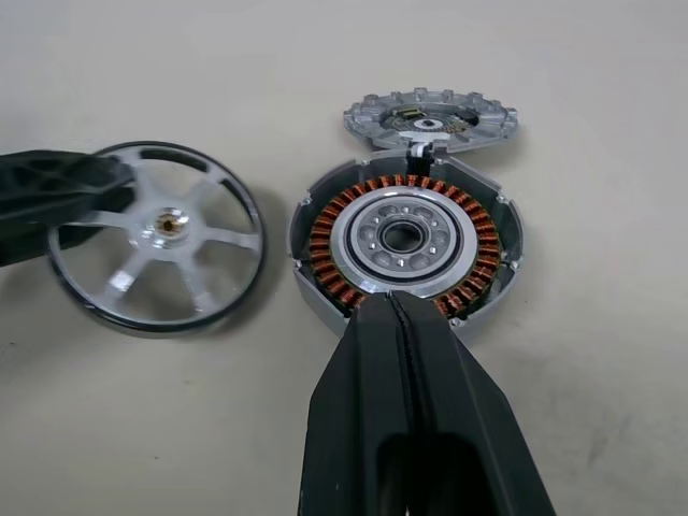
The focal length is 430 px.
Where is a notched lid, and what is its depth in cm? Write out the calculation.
Location: (430, 116)
Edges: (343, 114), (517, 126)
Span in pixels = √((517 - 343)² + (126 - 114)²) = 174 px
True span ≈ 8.8 cm
Depth = focal length · true span / span in pixels = 430 · 8.8 / 174 = 21.7 cm
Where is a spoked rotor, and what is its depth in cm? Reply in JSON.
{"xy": [159, 253], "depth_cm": 17.0}
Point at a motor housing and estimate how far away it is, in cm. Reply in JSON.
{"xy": [407, 240], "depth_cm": 17.5}
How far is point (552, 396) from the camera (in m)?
0.148
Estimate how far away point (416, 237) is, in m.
0.175
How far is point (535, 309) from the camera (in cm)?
17.1
